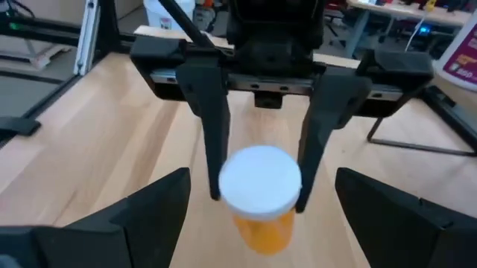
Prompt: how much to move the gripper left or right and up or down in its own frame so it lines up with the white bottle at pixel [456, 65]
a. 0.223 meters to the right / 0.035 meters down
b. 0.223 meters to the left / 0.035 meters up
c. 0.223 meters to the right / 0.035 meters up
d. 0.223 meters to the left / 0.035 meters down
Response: c

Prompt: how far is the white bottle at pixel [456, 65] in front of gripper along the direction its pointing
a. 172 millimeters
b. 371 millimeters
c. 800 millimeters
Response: a

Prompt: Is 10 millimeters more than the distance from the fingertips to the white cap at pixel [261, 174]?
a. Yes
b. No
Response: b

